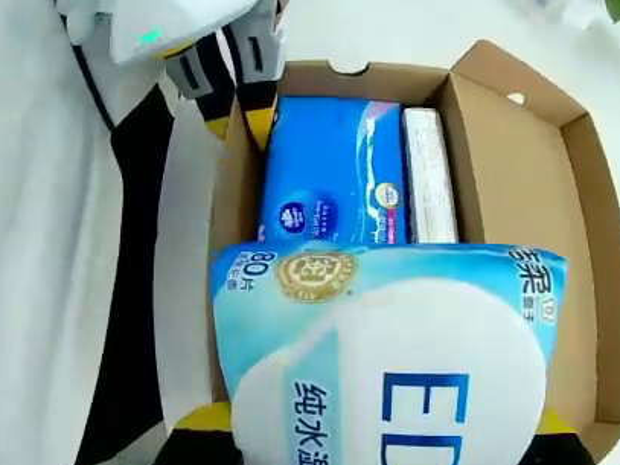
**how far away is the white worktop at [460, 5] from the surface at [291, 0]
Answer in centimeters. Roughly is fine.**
Looks like 26 centimeters.

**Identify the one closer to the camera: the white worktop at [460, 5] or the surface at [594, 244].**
The surface at [594, 244] is closer to the camera.

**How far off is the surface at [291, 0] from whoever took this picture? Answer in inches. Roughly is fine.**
15 inches.

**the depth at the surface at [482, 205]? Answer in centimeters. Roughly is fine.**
The depth is 17 centimeters.

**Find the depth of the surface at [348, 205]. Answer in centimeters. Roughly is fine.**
The surface at [348, 205] sits about 21 centimeters away.

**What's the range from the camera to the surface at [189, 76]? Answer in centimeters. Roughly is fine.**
About 19 centimeters from the camera.

